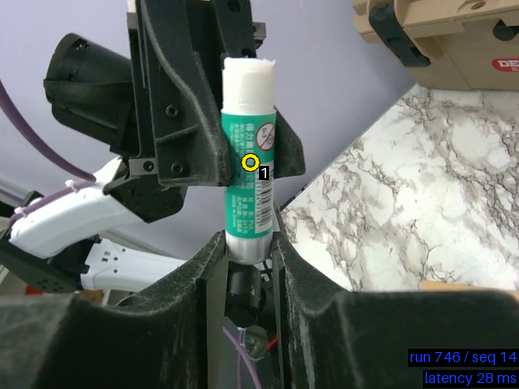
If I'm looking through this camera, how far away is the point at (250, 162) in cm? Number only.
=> 10.9
